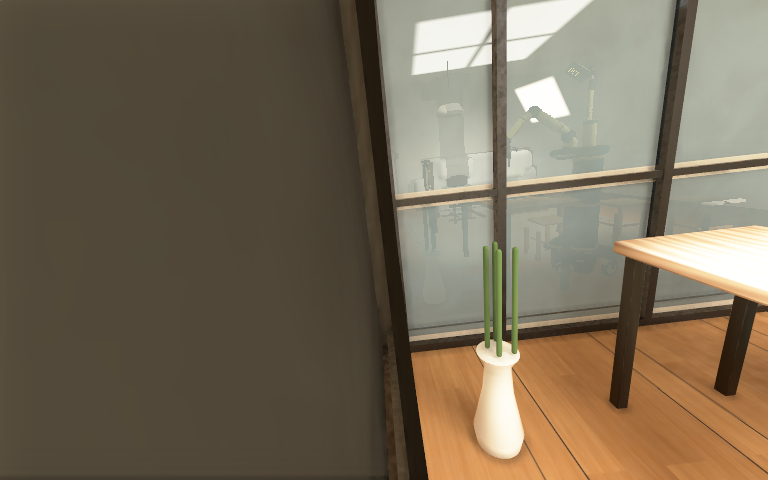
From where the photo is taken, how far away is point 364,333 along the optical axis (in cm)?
79.3

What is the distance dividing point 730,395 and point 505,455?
111.9 centimetres

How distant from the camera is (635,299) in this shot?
114.4cm

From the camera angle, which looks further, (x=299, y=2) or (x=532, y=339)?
(x=532, y=339)

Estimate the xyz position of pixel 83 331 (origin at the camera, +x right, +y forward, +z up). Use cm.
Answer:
(-7.7, 7.2, -2.4)

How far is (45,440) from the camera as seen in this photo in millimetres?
62

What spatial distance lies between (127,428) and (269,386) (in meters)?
0.099

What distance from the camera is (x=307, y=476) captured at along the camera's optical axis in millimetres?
221

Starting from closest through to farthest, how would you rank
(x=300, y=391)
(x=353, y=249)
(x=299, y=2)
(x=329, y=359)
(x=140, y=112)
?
1. (x=140, y=112)
2. (x=300, y=391)
3. (x=329, y=359)
4. (x=299, y=2)
5. (x=353, y=249)

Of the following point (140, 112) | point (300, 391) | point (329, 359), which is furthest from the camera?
point (329, 359)

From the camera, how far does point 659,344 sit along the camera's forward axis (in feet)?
5.426

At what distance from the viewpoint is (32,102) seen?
0.067 m

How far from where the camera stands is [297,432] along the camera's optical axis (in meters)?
0.210

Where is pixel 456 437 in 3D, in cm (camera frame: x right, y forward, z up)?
(31.8, 123.7, -86.7)

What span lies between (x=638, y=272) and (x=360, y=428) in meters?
1.227

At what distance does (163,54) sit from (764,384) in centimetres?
236.0

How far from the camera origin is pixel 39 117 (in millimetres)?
68

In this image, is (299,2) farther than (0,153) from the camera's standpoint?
Yes

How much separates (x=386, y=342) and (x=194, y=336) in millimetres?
1881

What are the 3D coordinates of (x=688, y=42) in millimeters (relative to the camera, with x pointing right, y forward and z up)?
(1544, 1428, 1001)

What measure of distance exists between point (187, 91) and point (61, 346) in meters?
0.109

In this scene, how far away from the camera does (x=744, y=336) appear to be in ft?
3.960
